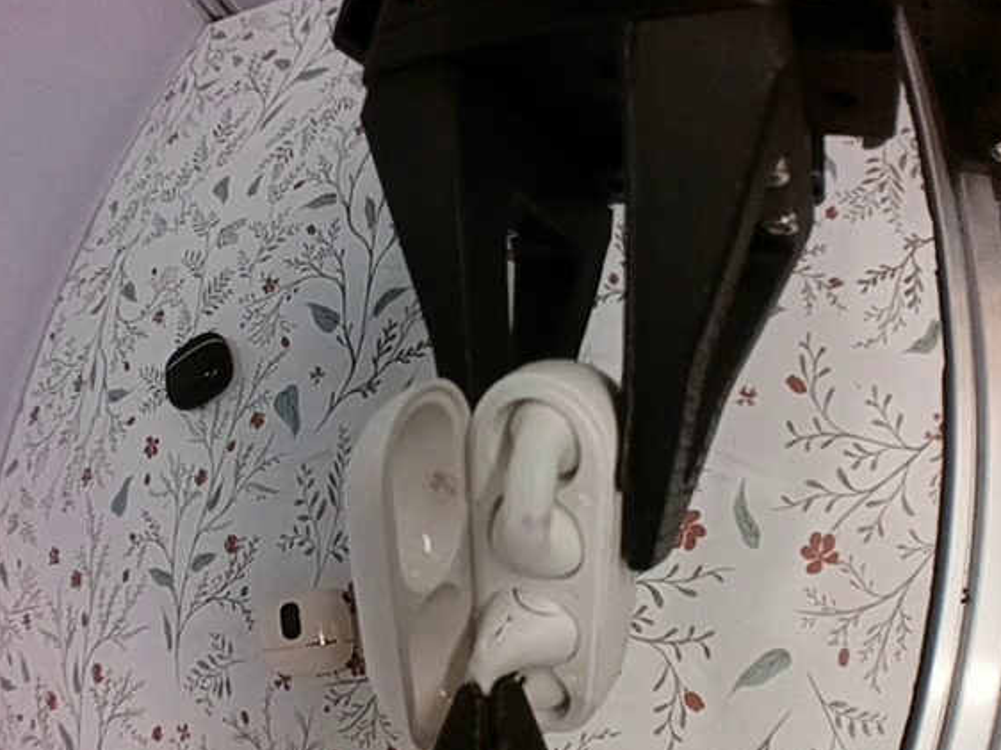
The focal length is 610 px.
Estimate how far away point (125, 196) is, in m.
0.509
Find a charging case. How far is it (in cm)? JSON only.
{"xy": [428, 460], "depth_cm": 8.8}
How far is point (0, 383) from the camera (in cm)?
46.8
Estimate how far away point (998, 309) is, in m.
0.237
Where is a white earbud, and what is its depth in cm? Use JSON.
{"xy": [538, 544], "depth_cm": 8.5}
